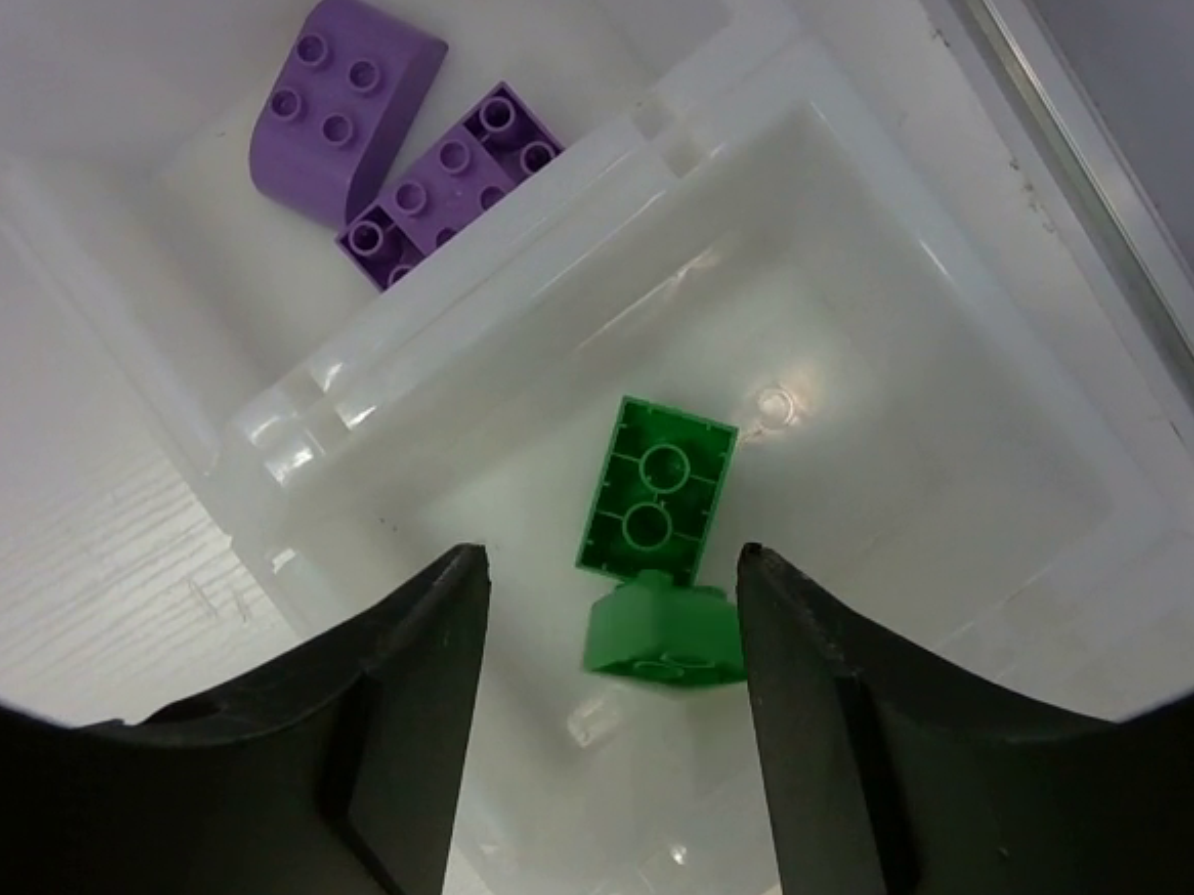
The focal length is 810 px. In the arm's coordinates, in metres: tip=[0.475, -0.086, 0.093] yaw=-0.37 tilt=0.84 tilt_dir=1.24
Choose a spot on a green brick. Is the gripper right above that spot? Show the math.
Green brick: pixel (668, 455)
Spot straight below the gripper: (624, 526)
Gap right in the image ~ 0.012 m
Gap up in the image ~ 0.019 m
Image right, in the arm's axes = (cos(yaw), sin(yaw)) = (cos(-0.37), sin(-0.37)) = (0.932, -0.362)
Image up, in the arm's axes = (-sin(yaw), cos(yaw)) = (0.362, 0.932)
Move = gap right * image right + gap up * image up = 0.012 * (0.932, -0.362) + 0.019 * (0.362, 0.932) = (0.018, 0.013) m
New position = tip + move = (0.475, -0.086) + (0.018, 0.013) = (0.493, -0.073) m
Length of the move = sqrt(0.018**2 + 0.013**2) = 0.022 m
Lined up (within 0.02 m)? 0.022 >= 0.02, so no
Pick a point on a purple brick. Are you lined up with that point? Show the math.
Purple brick: pixel (359, 70)
Spot straight below the gripper: (624, 526)
Gap right in the image ~ -0.071 m
Gap up in the image ~ 0.124 m
Image right, in the arm's axes = (cos(yaw), sin(yaw)) = (cos(-0.37), sin(-0.37)) = (0.932, -0.362)
Image up, in the arm's axes = (-sin(yaw), cos(yaw)) = (0.362, 0.932)
Move = gap right * image right + gap up * image up = -0.071 * (0.932, -0.362) + 0.124 * (0.362, 0.932) = (-0.021, 0.141) m
New position = tip + move = (0.475, -0.086) + (-0.021, 0.141) = (0.454, 0.055) m
Length of the move = sqrt((-0.021)**2 + 0.141**2) = 0.143 m
Lined up (within 0.02 m)? 0.143 >= 0.02, so no
